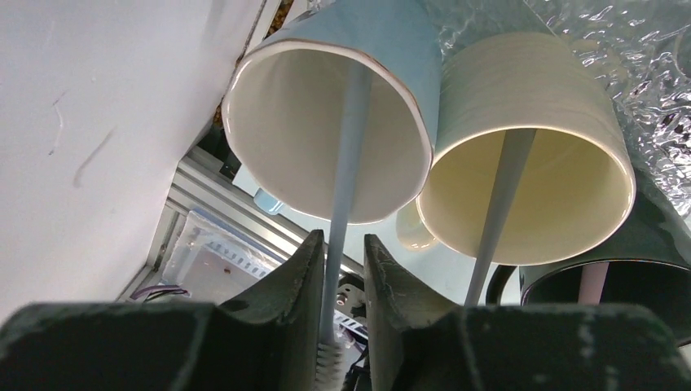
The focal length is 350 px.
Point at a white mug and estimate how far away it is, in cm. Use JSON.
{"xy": [519, 85], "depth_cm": 15.1}
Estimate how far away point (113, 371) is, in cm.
3.0
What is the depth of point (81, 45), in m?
0.124
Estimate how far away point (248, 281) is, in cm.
47.6
